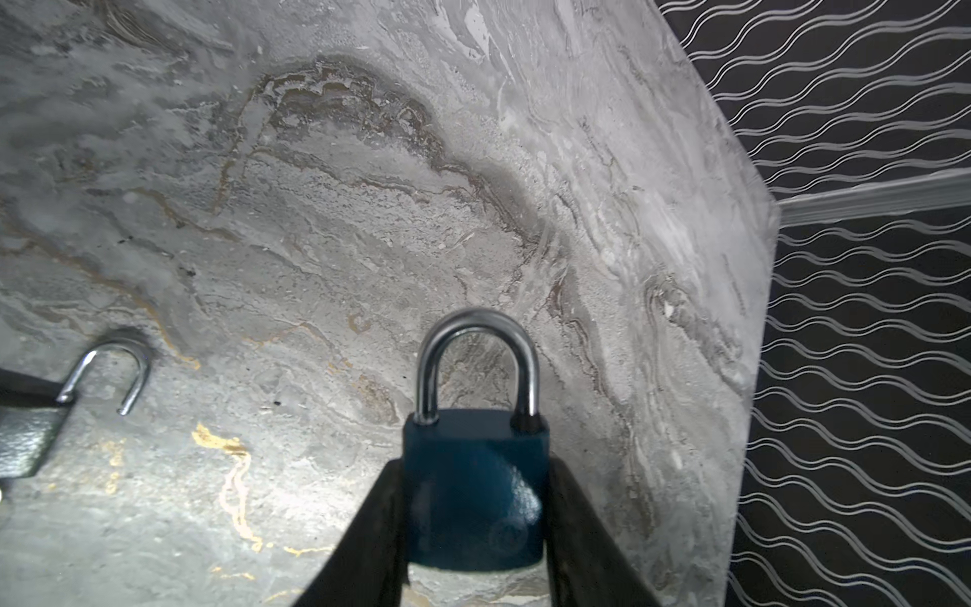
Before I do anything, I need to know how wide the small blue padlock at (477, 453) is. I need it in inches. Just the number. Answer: 1.4
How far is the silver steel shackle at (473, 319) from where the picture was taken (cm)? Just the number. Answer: 8.5
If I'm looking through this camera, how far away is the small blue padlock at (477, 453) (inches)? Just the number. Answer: 3.2
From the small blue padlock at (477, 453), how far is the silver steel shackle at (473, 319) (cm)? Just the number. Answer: 3.0
